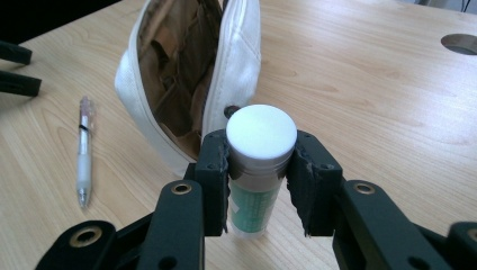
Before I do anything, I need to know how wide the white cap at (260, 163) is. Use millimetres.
24 millimetres.
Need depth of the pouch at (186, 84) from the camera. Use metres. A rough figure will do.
0.24 metres.
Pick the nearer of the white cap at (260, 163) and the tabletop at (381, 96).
The white cap.
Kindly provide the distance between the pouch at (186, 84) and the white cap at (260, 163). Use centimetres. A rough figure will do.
18 centimetres.
